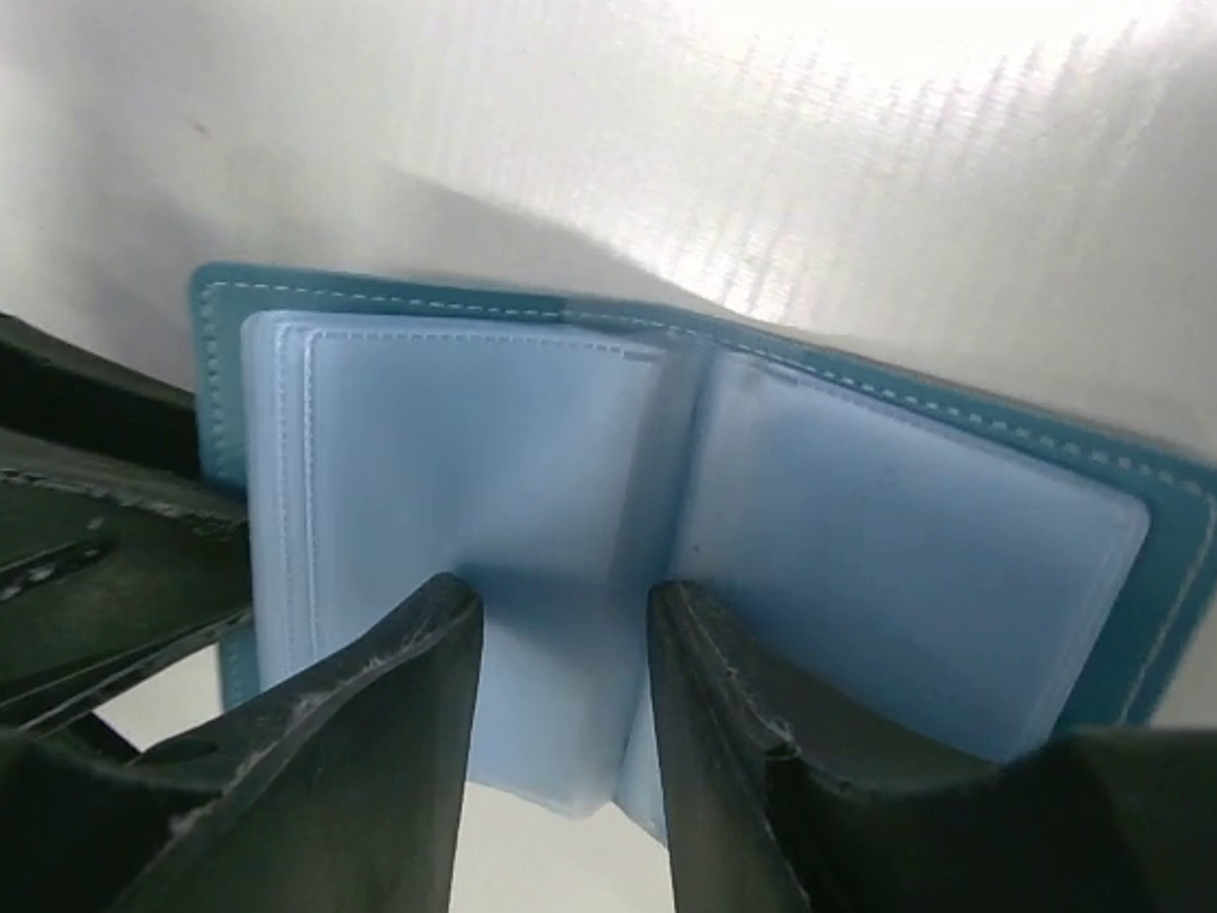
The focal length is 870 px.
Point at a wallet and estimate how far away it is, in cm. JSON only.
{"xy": [990, 568], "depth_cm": 12.1}
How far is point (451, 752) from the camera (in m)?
0.119
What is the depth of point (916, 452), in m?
0.123
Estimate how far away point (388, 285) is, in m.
0.134
